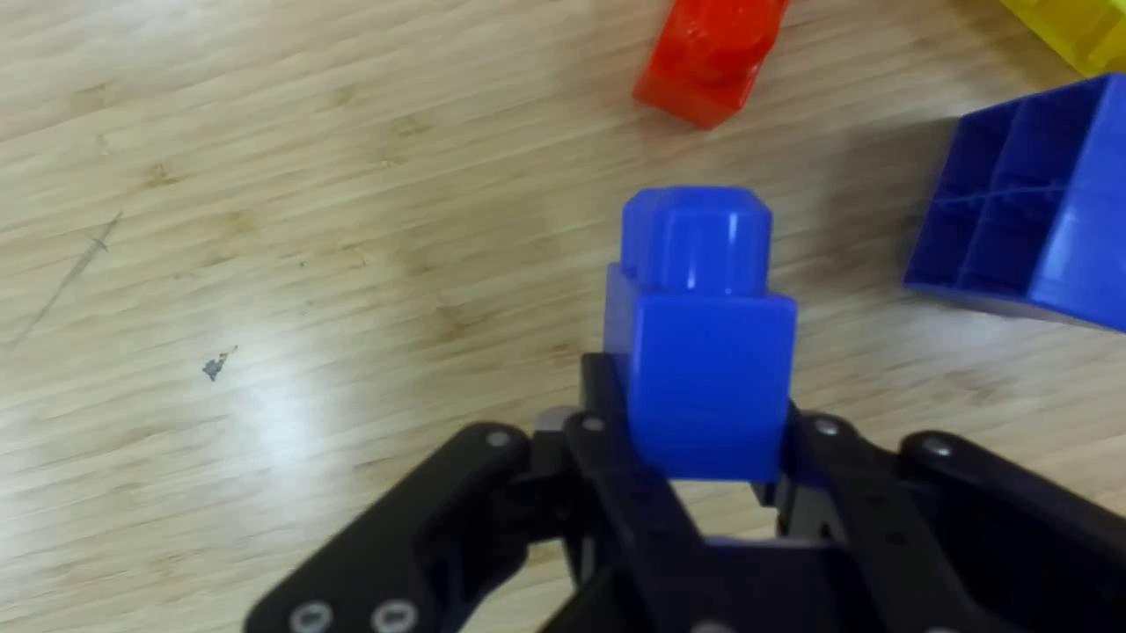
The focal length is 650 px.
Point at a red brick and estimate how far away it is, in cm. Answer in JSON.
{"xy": [711, 56], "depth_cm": 17.6}
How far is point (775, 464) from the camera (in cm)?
13.3
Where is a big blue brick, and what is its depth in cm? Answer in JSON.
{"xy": [1038, 201], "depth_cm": 18.4}
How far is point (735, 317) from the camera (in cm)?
13.0
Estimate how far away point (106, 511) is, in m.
0.25
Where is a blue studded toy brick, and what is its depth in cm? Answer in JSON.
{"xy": [711, 373], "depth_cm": 13.1}
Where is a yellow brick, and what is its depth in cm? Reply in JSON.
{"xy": [1083, 33], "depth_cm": 21.1}
